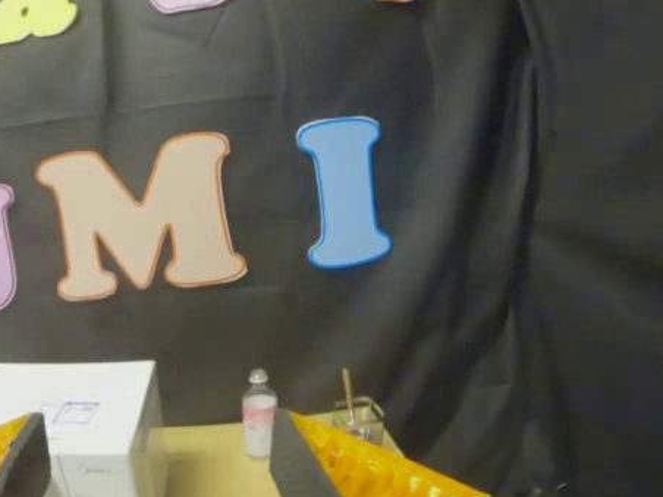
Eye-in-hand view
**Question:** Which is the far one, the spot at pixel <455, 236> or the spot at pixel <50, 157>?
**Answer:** spot at pixel <455, 236>

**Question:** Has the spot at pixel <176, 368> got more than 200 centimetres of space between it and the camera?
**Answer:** no

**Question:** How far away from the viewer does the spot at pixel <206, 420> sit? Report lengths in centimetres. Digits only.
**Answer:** 91.9

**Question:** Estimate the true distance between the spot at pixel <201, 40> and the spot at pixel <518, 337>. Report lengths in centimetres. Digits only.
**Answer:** 95.3

